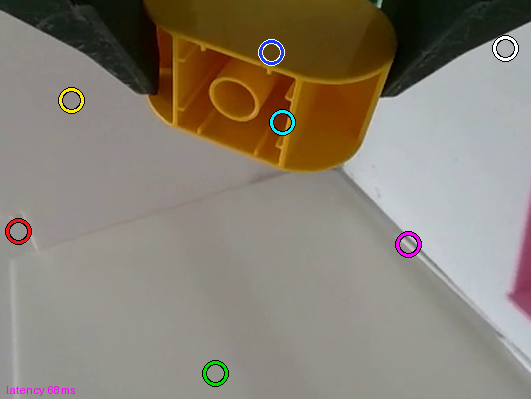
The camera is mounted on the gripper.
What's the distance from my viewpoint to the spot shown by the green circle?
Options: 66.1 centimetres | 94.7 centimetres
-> 66.1 centimetres
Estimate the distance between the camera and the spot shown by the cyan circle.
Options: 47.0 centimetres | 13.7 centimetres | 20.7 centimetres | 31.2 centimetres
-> 13.7 centimetres
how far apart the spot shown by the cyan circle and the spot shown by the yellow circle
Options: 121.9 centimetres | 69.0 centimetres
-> 69.0 centimetres
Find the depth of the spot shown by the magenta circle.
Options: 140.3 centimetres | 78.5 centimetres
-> 78.5 centimetres
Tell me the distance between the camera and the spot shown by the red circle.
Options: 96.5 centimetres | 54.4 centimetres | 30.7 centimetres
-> 96.5 centimetres
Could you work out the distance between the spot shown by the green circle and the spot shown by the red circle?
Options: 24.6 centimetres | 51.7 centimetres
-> 51.7 centimetres
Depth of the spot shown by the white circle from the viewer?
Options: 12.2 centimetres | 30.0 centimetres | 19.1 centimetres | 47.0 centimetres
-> 47.0 centimetres
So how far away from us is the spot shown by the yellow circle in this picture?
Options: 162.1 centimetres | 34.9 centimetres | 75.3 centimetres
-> 75.3 centimetres
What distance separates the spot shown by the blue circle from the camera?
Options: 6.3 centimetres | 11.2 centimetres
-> 11.2 centimetres
